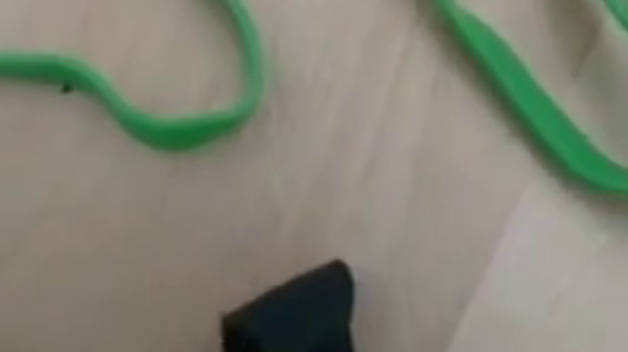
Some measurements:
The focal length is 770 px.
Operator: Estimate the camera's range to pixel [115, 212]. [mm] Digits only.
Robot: 108
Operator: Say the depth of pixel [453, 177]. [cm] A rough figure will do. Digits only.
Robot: 11
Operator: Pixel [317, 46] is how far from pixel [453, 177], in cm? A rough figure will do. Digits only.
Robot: 3
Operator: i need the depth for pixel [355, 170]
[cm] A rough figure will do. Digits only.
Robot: 11
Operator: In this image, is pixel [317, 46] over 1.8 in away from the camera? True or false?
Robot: true
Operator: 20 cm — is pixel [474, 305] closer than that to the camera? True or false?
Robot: true
